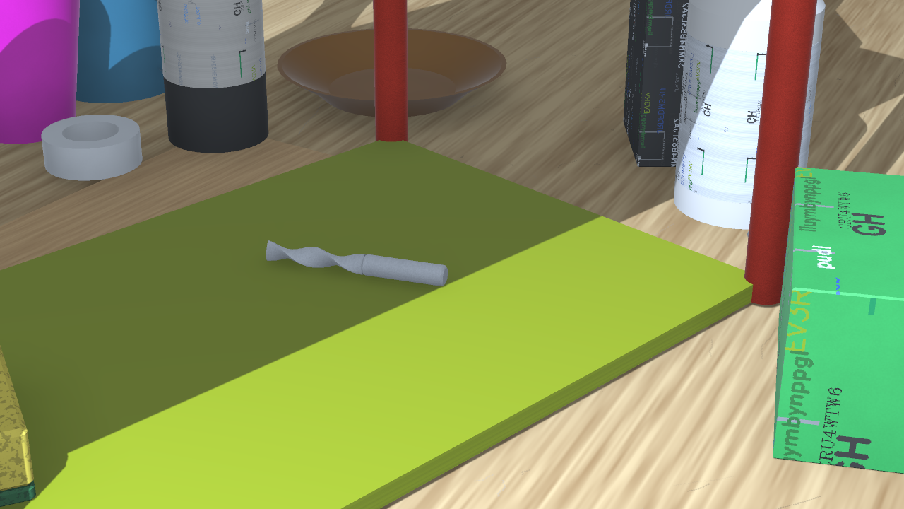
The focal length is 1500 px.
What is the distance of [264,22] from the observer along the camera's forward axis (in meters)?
1.122

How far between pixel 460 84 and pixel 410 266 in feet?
0.994

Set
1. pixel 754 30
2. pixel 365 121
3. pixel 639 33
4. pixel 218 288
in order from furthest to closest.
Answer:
1. pixel 365 121
2. pixel 639 33
3. pixel 754 30
4. pixel 218 288

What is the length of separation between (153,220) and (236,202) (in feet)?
0.152

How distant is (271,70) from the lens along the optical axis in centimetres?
102.1

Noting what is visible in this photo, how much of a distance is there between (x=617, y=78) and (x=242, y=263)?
1.239 feet

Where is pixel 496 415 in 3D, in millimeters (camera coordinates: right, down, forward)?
(18, 64, 600)

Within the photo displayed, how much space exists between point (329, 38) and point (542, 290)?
1.248 ft

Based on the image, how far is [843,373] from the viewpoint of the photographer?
1.874ft

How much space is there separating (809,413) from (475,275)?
0.625 feet

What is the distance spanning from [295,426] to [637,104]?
0.358 m

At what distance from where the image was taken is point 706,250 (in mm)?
767

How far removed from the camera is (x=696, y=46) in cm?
76.8

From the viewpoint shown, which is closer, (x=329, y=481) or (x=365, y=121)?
(x=329, y=481)

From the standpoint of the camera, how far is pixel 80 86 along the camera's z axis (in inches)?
37.73

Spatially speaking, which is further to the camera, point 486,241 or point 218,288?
point 486,241

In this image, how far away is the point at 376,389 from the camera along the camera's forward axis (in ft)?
2.027

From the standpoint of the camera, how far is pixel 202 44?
84.9 centimetres

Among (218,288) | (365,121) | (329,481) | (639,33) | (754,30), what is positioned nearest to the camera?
(329,481)

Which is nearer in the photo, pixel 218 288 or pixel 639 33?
pixel 218 288

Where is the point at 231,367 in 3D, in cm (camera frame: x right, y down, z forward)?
(-9.3, 4.8, 63.4)

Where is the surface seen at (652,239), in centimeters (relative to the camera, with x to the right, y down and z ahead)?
(10.0, -0.8, 75.1)

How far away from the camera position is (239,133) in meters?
0.877
